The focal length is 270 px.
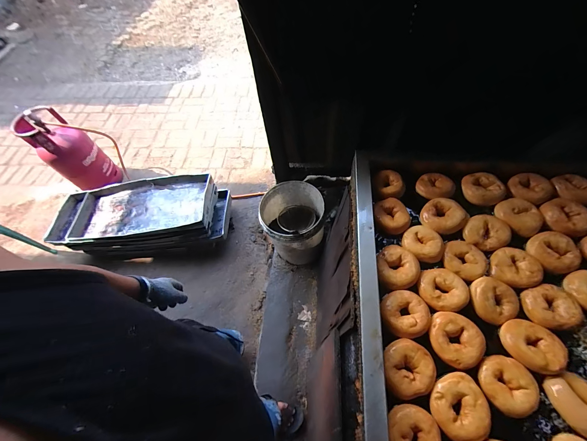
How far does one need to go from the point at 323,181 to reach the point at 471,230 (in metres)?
1.243

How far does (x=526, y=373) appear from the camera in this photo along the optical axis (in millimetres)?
516

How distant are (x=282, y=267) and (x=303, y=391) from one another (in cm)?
57.8

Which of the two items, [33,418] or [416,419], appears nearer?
[33,418]

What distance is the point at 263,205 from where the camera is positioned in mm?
1327

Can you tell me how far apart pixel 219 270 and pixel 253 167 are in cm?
87.1

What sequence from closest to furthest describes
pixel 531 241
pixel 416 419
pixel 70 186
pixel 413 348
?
pixel 416 419, pixel 413 348, pixel 531 241, pixel 70 186

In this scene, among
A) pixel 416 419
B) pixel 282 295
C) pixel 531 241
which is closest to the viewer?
pixel 416 419

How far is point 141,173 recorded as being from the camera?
2161 mm

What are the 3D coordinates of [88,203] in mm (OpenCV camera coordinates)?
(-1330, -108, 1716)

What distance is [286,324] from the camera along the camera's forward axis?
1.316 meters

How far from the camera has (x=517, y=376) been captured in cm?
51.5

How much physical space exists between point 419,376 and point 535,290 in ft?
1.116

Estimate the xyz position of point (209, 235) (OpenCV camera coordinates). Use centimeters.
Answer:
(-49.0, 8.9, 155.2)

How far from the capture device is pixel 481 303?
590mm

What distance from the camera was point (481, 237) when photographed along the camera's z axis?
67.4 cm

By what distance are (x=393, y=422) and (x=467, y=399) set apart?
0.149m

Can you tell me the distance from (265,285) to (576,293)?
3.949 ft

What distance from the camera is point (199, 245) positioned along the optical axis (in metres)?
1.648

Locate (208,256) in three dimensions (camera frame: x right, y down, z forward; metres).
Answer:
(-0.525, 0.219, 1.635)

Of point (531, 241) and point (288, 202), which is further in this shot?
point (288, 202)

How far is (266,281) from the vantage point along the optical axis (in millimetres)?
1477

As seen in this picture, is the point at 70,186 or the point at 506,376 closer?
the point at 506,376
